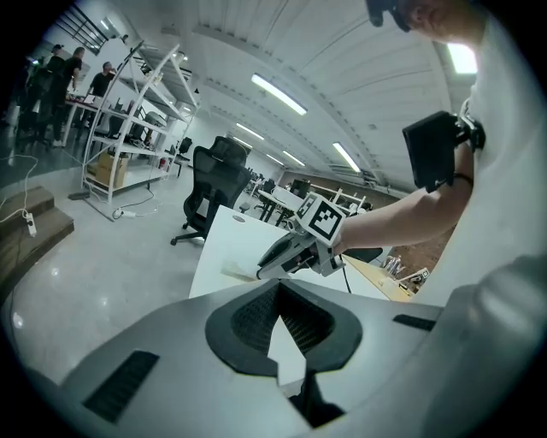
**Find the distance between the spot at pixel (263, 142) and the camera.**
Approx. 5.29 m.

**Estimate depth: the spot at pixel (306, 144).**
Approx. 3.94 m.

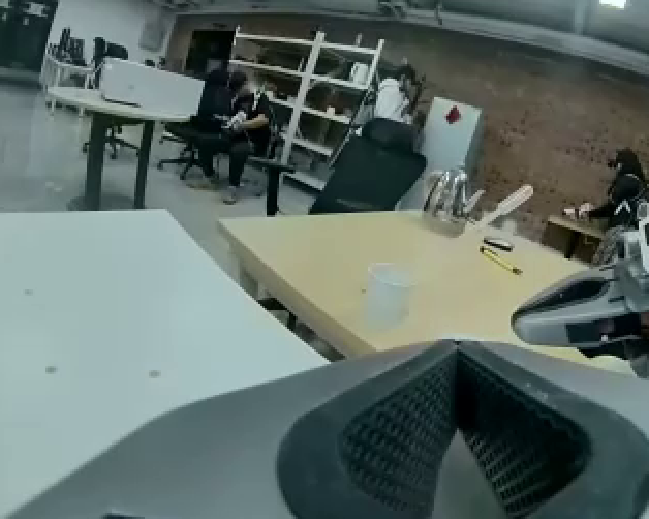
**Find the distance between the spot at pixel (594, 65) and the camera.**
Approx. 1.95 m.

**Estimate depth: the spot at pixel (238, 98).**
Approx. 3.00 m.

